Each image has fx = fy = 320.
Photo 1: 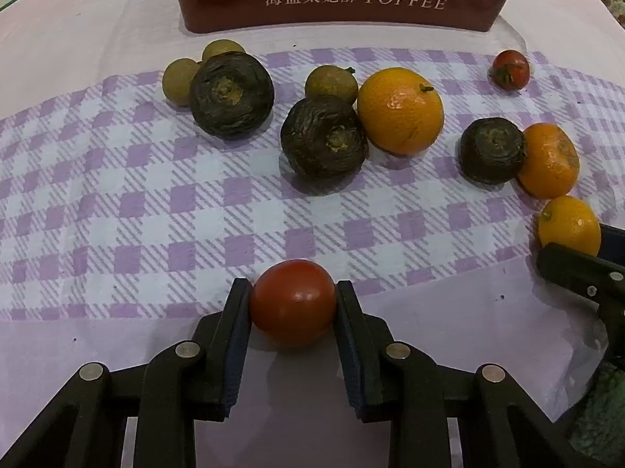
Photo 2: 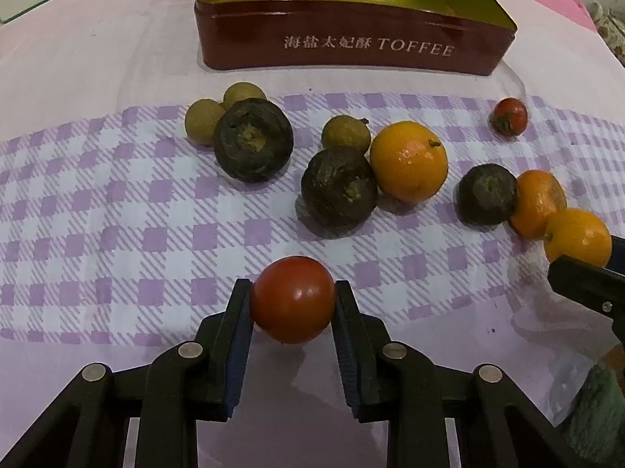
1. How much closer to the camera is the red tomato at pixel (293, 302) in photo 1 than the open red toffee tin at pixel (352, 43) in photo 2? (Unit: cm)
8.5 cm
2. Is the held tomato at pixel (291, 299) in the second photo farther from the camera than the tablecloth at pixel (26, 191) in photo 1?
no
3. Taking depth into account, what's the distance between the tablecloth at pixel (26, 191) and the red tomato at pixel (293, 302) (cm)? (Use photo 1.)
~16.3 cm
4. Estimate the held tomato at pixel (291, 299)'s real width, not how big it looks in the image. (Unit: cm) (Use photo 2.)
~2.8 cm
